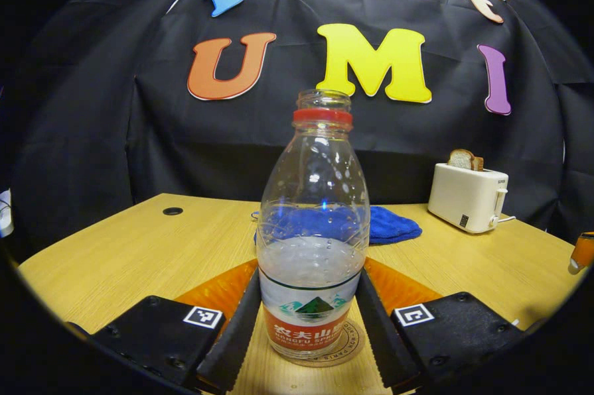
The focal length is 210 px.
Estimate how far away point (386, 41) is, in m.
0.478
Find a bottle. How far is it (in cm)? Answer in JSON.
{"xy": [314, 207], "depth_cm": 9.0}
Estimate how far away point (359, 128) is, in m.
0.515
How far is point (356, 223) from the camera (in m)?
0.096
